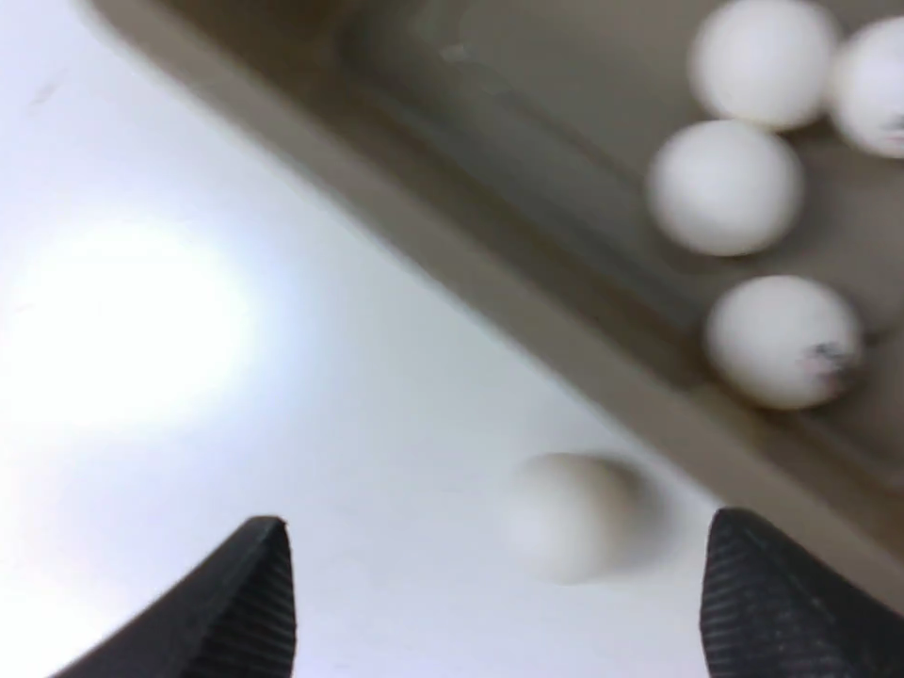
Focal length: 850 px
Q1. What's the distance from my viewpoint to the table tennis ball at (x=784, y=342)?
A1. approximately 0.238 m

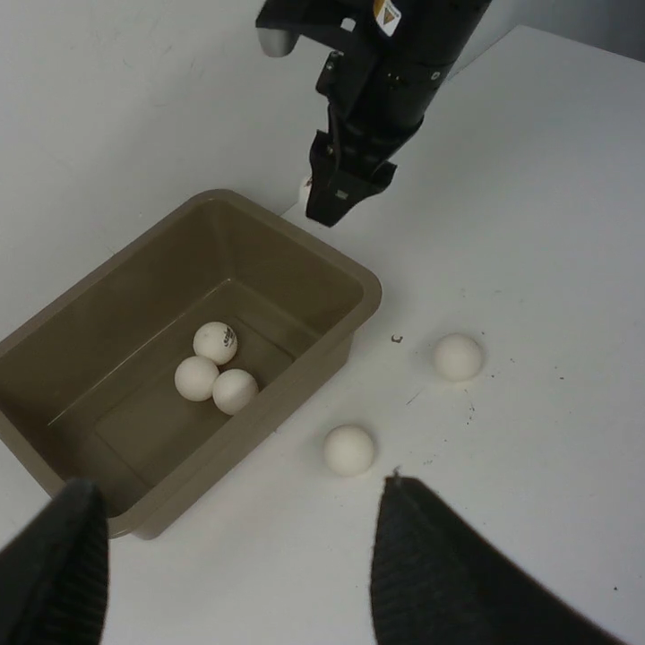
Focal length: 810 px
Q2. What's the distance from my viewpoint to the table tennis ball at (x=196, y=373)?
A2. approximately 0.695 m

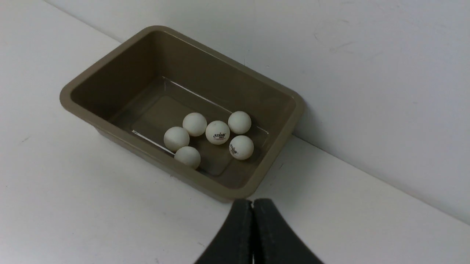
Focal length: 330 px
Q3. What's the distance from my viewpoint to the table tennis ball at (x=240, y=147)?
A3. approximately 0.517 m

